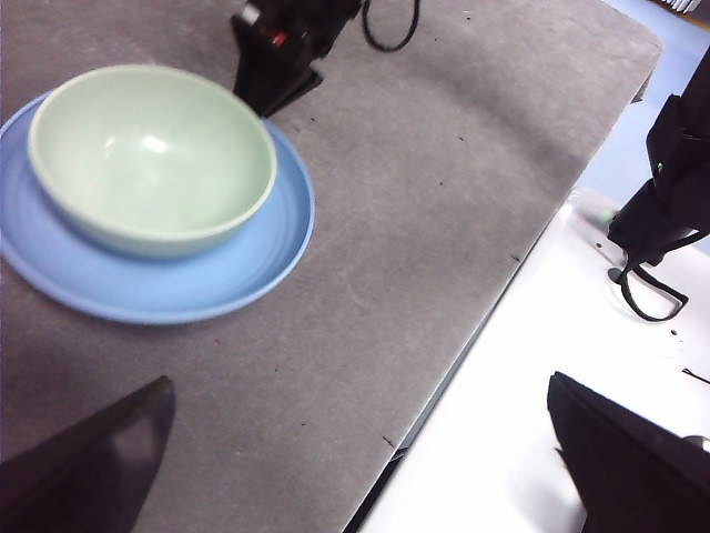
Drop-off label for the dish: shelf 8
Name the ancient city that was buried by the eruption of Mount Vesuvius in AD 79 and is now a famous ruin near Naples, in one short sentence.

The city was Pompeii.

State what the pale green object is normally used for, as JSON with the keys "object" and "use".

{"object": "bowl", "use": "holding food"}

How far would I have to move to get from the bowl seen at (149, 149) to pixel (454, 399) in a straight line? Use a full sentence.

The actual distance between the bowl seen at (149, 149) and pixel (454, 399) is close to 29.1 centimetres.

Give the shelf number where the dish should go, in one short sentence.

The dish should go on shelf 8.

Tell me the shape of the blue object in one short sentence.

The blue object is round.

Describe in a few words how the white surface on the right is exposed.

Very bright, overexposed

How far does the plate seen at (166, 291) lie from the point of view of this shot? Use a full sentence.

Seen from the camera, the plate seen at (166, 291) lies at a depth of 35.1 centimetres.

